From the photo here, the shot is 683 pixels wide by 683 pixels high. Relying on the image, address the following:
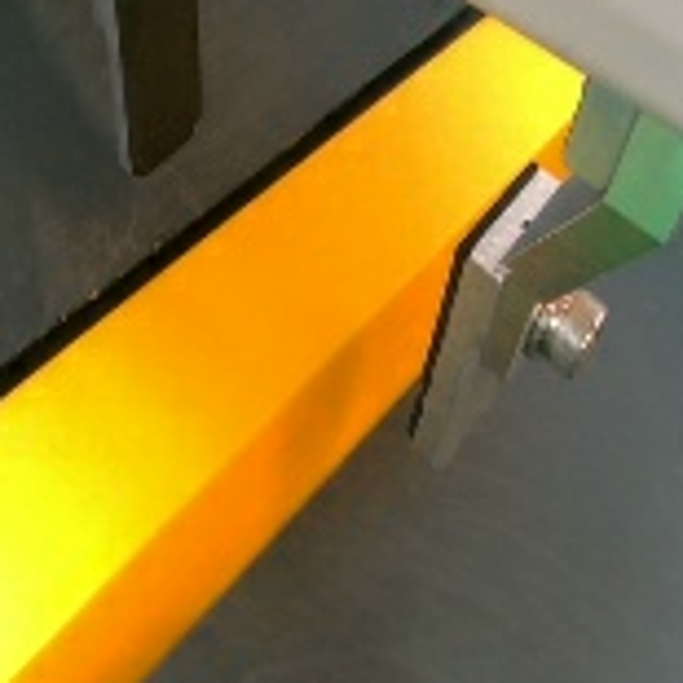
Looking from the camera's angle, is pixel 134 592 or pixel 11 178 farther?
pixel 11 178

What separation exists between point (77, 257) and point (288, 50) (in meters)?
0.086

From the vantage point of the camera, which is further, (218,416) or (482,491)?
(482,491)

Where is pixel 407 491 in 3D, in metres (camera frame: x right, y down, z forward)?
(0.016, 0.027, 0.168)

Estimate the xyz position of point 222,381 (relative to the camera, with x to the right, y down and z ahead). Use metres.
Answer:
(-0.023, 0.006, 0.131)

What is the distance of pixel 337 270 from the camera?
0.150 meters

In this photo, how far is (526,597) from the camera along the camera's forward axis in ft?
0.516

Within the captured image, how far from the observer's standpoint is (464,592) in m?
0.156

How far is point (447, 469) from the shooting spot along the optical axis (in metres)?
0.173

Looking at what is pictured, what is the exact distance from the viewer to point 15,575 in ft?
0.343

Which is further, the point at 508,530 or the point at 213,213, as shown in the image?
the point at 213,213

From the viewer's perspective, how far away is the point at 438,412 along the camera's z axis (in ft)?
0.454

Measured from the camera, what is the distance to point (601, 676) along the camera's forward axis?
0.150 meters

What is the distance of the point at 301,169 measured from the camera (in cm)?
16.6

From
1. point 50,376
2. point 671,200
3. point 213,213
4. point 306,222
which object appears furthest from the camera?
point 213,213

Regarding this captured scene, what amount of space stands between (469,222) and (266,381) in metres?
0.059

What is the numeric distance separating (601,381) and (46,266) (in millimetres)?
147

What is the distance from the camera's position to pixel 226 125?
0.204m

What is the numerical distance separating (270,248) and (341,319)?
0.069ft

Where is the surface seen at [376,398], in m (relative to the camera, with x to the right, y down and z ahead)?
(0.008, 0.011, 0.170)

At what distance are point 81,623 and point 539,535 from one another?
0.107 m

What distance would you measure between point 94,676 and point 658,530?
13.1 centimetres

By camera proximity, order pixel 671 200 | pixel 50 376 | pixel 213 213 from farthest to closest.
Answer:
pixel 213 213
pixel 50 376
pixel 671 200
